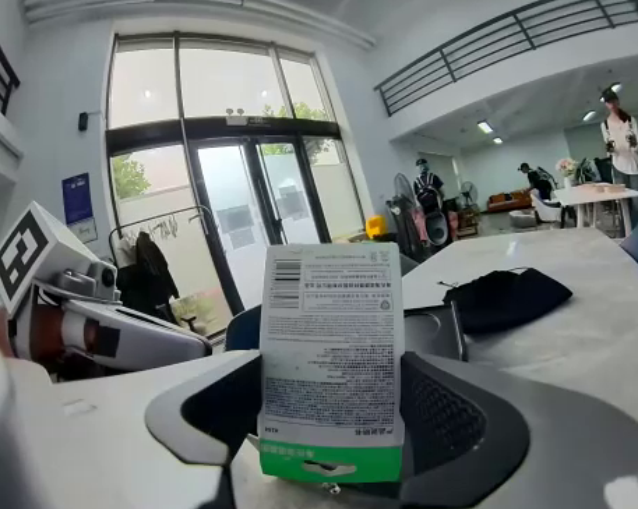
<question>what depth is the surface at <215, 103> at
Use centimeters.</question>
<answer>Roughly 233.4 centimeters</answer>
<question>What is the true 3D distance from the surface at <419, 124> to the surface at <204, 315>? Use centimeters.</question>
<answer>Roughly 459.8 centimeters</answer>
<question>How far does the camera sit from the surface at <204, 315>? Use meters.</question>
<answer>Roughly 2.264 meters</answer>
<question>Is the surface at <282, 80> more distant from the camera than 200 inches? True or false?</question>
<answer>False</answer>
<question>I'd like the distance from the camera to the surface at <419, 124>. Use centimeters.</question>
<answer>Roughly 330.2 centimeters</answer>
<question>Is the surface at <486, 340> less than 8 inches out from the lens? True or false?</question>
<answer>False</answer>
